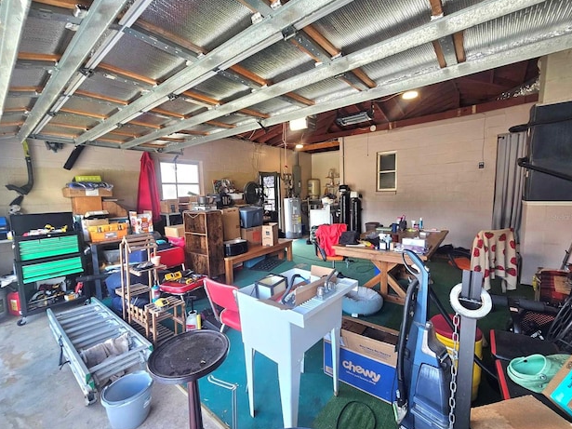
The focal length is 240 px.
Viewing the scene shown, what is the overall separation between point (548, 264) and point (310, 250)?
4.08 meters

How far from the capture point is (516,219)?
16.2 ft

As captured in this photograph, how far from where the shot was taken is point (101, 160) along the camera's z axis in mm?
4400

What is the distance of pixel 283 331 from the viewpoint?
1.38 metres

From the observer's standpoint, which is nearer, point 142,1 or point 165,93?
point 142,1

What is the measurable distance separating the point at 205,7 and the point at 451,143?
587 centimetres

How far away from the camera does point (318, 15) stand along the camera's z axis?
1250 mm

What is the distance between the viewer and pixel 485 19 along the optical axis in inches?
49.5

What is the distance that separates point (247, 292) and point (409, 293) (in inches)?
41.7

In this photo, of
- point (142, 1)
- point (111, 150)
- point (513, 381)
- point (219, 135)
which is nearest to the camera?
point (142, 1)

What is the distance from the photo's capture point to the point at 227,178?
663 centimetres

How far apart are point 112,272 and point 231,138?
440cm

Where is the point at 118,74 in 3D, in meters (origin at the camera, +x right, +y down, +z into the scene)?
(-1.26, -1.05, 1.87)

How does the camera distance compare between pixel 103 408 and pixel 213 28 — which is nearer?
pixel 213 28

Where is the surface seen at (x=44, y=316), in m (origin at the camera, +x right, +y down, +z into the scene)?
(-3.14, 1.33, 3.20)

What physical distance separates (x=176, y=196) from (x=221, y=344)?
4.88 meters

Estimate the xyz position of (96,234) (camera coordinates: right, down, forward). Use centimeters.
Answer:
(-274, 30, 356)

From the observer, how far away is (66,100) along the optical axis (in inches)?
87.0

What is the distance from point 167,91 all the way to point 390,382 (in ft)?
9.26

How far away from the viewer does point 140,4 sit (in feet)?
3.83

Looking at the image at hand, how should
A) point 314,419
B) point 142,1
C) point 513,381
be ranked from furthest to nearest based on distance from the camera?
1. point 314,419
2. point 513,381
3. point 142,1

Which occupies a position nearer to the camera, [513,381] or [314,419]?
[513,381]

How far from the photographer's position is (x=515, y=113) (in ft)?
15.6
